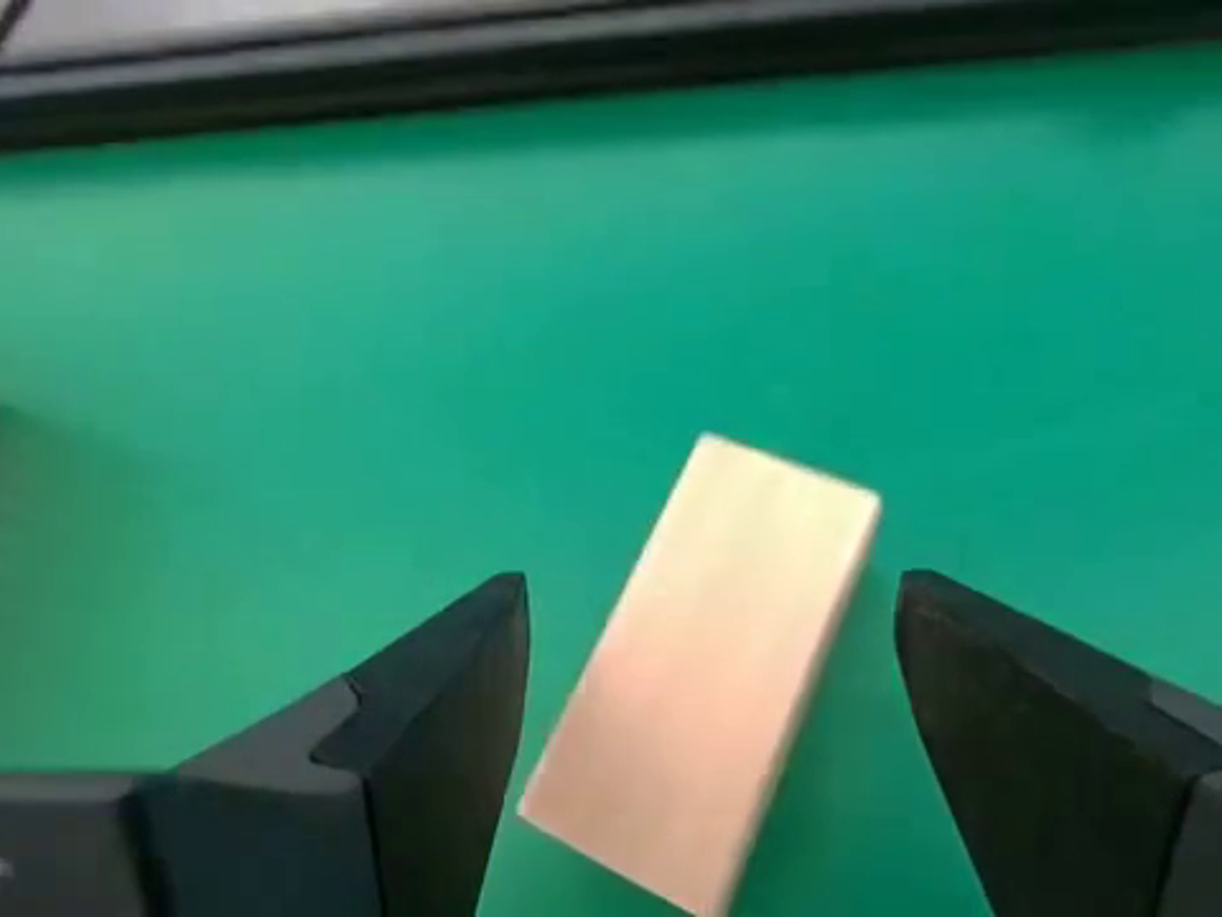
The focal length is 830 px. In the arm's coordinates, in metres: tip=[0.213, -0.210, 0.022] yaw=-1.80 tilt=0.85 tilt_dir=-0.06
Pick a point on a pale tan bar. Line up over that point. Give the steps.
Pale tan bar: at (703, 673)
Where the gripper would land: (709, 601)
Gap right in the picture: about -0.001 m
Gap up in the picture: about -0.009 m
Picture right, in the arm's axes = (cos(yaw), sin(yaw)) = (cos(-1.80), sin(-1.80)) = (-0.227, -0.974)
Picture up, in the arm's axes = (-sin(yaw), cos(yaw)) = (0.974, -0.227)
Move = gap right * picture right + gap up * picture up = -0.001 * (-0.227, -0.974) + (-0.009) * (0.974, -0.227) = (-0.009, 0.003) m
Goal = tip + move = (0.213, -0.210) + (-0.009, 0.003) = (0.204, -0.207) m
Distance to move = sqrt((-0.009)^2 + 0.003^2) = 0.009 m
Already lined up (within 0.02 m)? 0.009 < 0.02, so yes
